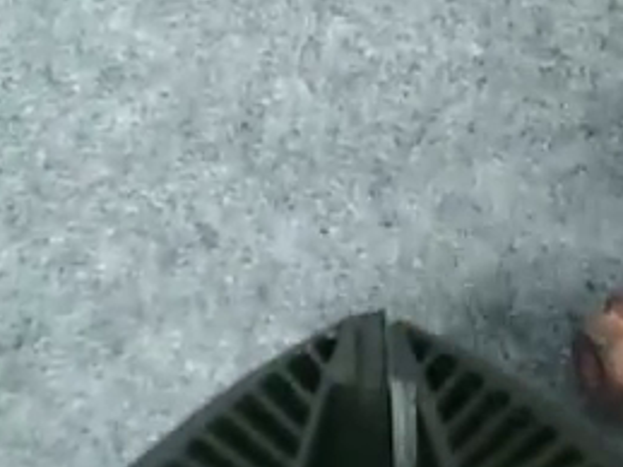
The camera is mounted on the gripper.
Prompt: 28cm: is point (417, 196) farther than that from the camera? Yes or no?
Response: No

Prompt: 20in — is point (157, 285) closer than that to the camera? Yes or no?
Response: Yes

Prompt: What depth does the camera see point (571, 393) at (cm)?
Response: The camera is 17.0cm from point (571, 393).

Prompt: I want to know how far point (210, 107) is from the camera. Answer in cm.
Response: Maybe 19.2cm.

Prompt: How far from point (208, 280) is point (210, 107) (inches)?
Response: Just about 1.2in.

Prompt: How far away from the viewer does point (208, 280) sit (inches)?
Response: About 7.1in.

